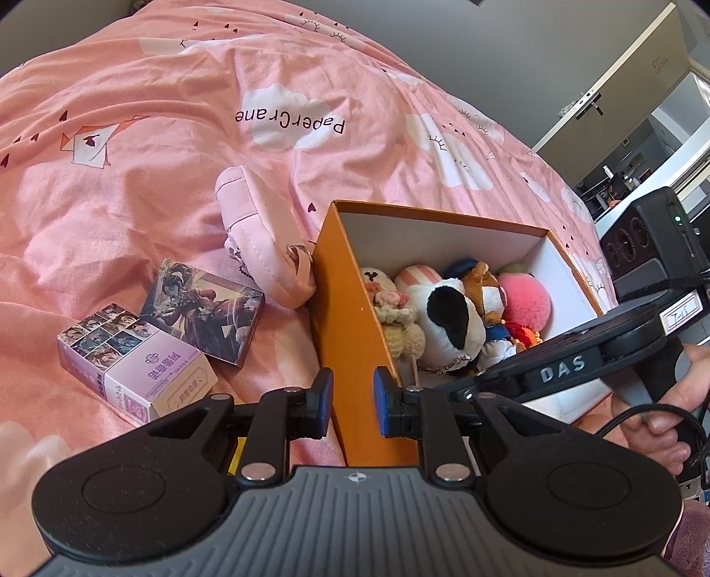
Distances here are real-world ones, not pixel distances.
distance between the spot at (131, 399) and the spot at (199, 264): 136 millimetres
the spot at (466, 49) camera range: 1477 millimetres
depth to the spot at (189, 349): 203 millimetres
